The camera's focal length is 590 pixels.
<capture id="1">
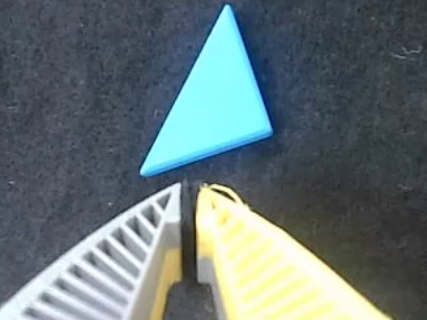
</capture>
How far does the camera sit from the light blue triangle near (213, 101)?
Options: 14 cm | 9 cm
14 cm
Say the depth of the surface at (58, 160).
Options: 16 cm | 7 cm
16 cm
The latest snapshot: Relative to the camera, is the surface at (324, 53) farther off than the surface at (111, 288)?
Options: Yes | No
Yes
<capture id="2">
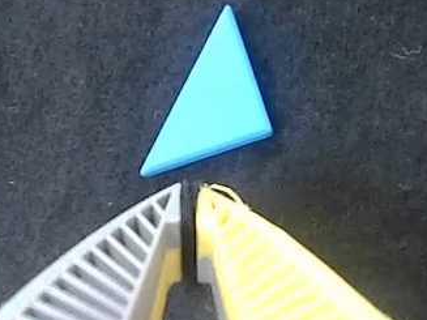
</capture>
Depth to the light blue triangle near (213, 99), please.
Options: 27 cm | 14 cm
14 cm
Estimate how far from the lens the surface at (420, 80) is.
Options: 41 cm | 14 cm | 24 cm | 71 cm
14 cm
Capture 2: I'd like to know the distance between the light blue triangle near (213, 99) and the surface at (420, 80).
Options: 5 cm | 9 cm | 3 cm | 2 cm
5 cm
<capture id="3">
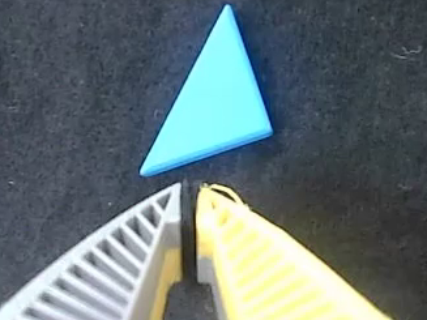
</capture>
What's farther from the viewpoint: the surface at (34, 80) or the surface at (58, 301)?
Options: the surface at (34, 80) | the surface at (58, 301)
the surface at (34, 80)
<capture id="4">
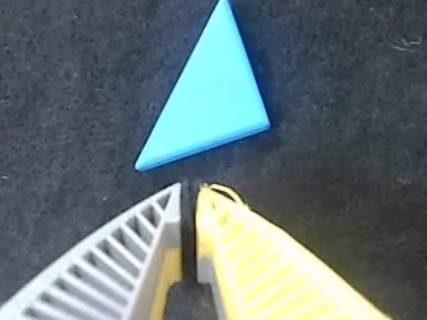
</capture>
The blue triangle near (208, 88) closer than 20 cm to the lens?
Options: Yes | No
Yes
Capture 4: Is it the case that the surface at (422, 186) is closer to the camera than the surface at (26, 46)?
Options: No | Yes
Yes
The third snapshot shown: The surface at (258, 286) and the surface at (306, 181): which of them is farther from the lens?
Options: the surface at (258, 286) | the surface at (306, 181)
the surface at (306, 181)
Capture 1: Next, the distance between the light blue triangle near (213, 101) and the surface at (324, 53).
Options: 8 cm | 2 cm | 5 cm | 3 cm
3 cm
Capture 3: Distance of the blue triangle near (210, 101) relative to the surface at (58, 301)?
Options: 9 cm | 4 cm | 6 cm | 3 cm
6 cm
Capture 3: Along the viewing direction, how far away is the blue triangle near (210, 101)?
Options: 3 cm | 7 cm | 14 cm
14 cm
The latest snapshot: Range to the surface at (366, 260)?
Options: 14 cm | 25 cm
14 cm
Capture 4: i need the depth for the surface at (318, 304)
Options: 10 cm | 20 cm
10 cm
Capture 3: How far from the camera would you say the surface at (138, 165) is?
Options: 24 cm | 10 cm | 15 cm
15 cm
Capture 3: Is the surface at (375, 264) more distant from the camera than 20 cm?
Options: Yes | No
No
